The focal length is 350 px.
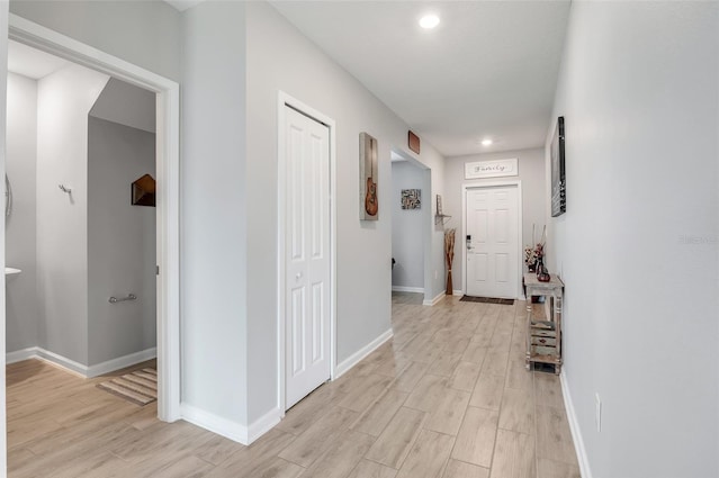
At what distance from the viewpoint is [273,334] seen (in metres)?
2.23

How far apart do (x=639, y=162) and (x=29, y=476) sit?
9.40 ft

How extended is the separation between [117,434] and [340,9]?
2.97 m

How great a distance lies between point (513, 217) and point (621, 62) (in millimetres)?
5388

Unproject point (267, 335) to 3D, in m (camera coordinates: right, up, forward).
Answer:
(-0.58, -0.61, 2.17)

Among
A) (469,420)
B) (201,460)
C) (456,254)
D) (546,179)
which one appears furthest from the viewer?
(456,254)

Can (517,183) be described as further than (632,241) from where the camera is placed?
Yes

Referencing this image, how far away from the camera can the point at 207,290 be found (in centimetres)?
215

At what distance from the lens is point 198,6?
2.18 meters

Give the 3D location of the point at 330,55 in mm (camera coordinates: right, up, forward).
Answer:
(-238, 1493, 2827)

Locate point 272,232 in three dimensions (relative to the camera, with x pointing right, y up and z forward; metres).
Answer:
(-0.55, 0.04, 2.21)

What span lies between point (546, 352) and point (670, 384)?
103 inches

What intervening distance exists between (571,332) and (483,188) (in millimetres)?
4369

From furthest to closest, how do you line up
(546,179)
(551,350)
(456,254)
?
(456,254) → (546,179) → (551,350)

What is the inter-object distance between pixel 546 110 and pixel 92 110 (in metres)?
4.64

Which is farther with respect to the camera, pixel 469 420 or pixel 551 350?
pixel 551 350

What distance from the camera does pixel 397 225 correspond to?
723 cm

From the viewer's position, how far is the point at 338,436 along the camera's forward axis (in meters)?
2.04

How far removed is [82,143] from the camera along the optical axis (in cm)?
300

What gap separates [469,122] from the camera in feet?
14.8

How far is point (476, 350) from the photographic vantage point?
11.5 ft

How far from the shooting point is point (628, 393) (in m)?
1.03
